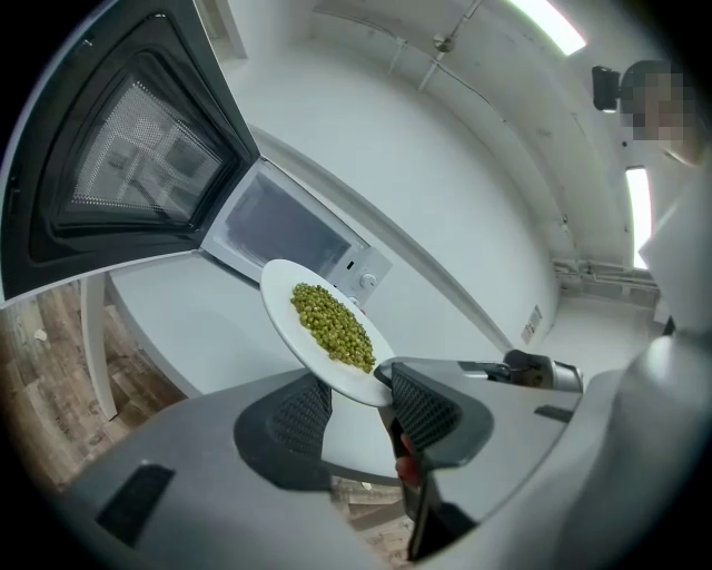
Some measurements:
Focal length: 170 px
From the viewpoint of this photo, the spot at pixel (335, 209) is 135 cm away.
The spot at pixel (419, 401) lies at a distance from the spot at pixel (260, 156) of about 44 cm.
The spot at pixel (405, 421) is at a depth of 8 cm.
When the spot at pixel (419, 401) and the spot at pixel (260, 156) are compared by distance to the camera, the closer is the spot at pixel (419, 401).
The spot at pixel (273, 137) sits 108 cm from the camera.
